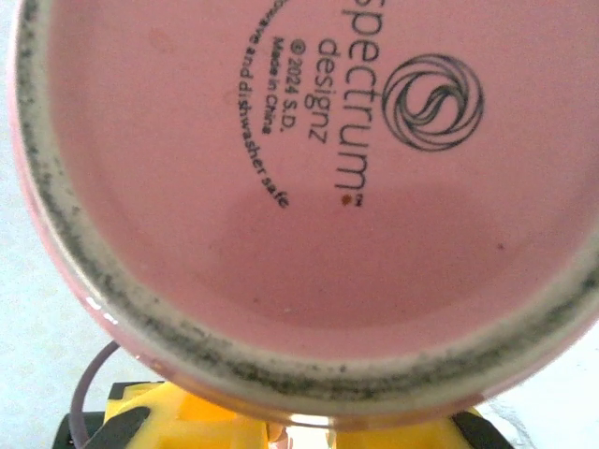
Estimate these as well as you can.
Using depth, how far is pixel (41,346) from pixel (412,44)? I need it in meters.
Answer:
approximately 0.743 m
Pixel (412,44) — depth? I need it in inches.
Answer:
approximately 2.3 in
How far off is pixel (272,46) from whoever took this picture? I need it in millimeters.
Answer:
approximately 60 mm
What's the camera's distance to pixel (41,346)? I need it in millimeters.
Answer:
approximately 607 mm
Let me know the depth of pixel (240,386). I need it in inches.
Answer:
approximately 2.0 in
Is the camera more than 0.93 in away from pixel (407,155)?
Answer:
yes
